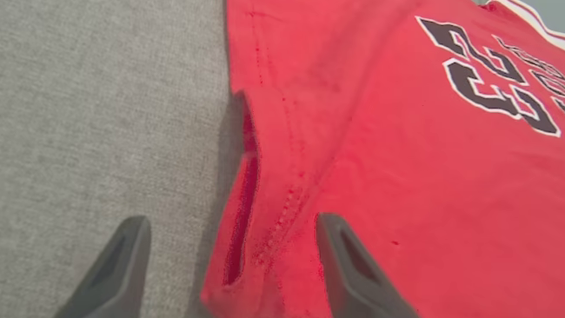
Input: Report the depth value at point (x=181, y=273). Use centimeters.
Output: 11.5 centimetres
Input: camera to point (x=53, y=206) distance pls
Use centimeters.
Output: 10.9 centimetres
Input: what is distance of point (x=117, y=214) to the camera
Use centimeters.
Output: 11.6 centimetres
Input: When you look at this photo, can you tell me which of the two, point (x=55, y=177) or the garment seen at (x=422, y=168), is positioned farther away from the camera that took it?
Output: the garment seen at (x=422, y=168)
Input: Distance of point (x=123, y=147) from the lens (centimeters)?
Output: 12.9 centimetres
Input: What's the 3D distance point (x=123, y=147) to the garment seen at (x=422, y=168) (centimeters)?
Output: 11.8 centimetres
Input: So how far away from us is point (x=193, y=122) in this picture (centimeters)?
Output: 14.8 centimetres
